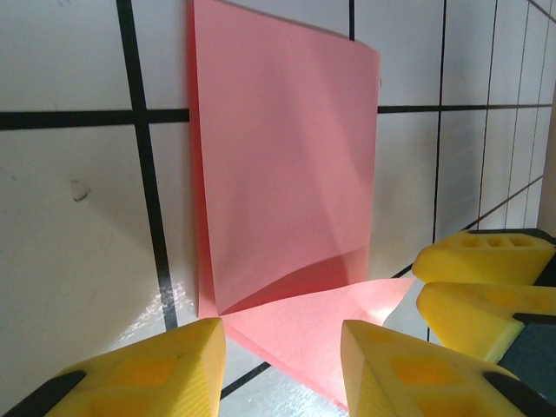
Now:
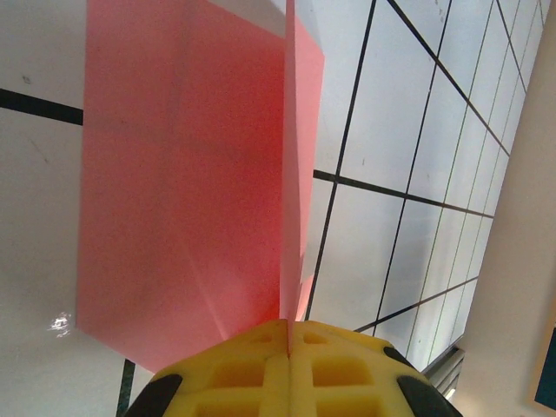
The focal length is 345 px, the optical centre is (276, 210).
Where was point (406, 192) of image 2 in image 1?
[439, 104]
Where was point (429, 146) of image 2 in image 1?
[458, 42]
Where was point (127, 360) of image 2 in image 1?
hidden
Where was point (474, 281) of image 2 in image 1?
[539, 182]
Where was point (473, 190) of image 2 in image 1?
[522, 79]
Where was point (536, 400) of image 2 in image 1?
out of view
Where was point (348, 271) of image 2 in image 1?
[390, 205]
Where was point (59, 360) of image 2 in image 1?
hidden
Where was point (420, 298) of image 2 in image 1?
[479, 214]
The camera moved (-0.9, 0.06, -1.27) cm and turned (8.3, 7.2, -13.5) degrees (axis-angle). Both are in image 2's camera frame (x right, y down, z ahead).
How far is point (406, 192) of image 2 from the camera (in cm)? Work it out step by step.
In image 1: (439, 104)
Lens distortion: small
With the camera's turn undone = (439, 104) rotated by (-8.3, -7.2, 13.5) degrees = (398, 193)
Shift in x = 398 − 406 = -8 px, too small to triangulate
Estimated depth ≈ 25.4 cm
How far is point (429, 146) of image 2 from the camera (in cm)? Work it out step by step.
In image 1: (458, 42)
Lens distortion: small
With the camera's turn undone = (458, 42) rotated by (-8.3, -7.2, 13.5) degrees = (424, 144)
Shift in x = 424 − 429 = -5 px, too small to triangulate
Estimated depth ≈ 27.1 cm
